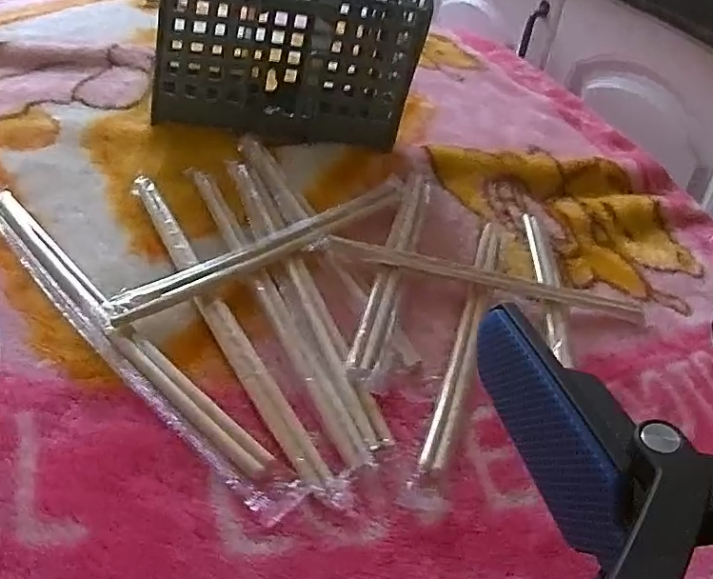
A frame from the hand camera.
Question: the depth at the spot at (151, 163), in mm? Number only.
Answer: 318

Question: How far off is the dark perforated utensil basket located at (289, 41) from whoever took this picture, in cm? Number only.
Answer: 34.8

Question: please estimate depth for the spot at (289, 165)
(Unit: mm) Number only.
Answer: 359

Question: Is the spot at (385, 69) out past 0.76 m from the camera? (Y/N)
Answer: N

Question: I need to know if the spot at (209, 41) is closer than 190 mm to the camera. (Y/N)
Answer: N

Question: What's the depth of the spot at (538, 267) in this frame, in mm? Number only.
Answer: 336

